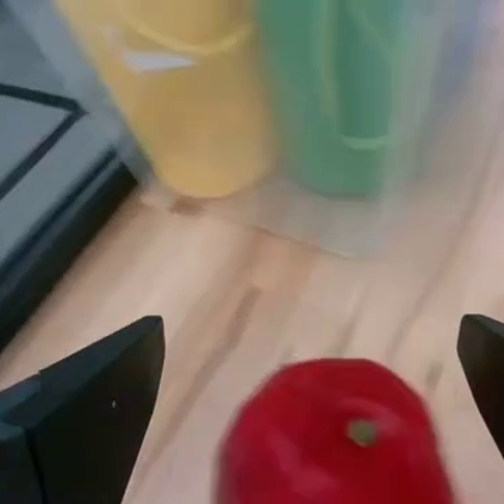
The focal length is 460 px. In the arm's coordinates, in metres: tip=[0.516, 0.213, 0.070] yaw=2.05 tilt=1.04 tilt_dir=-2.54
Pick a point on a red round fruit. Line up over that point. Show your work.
Red round fruit: pixel (339, 437)
Going straight down, the gripper lands at: (330, 370)
Offset right in the image ≈ 0.001 m
Offset up in the image ≈ -0.019 m
Image right, in the arm's axes = (cos(yaw), sin(yaw)) = (cos(2.05), sin(2.05)) = (-0.461, 0.887)
Image up, in the arm's axes = (-sin(yaw), cos(yaw)) = (-0.887, -0.461)
Move = offset right · image right + offset up · image up = 0.001 · (-0.461, 0.887) + (-0.019) · (-0.887, -0.461) = (0.016, 0.010) m
Goal = tip + move = (0.516, 0.213) + (0.016, 0.010) = (0.532, 0.223) m
Distance to move = √(0.016² + 0.010²) = 0.019 m
Lined up before the move (within 0.02 m)? 0.019 < 0.02, so yes
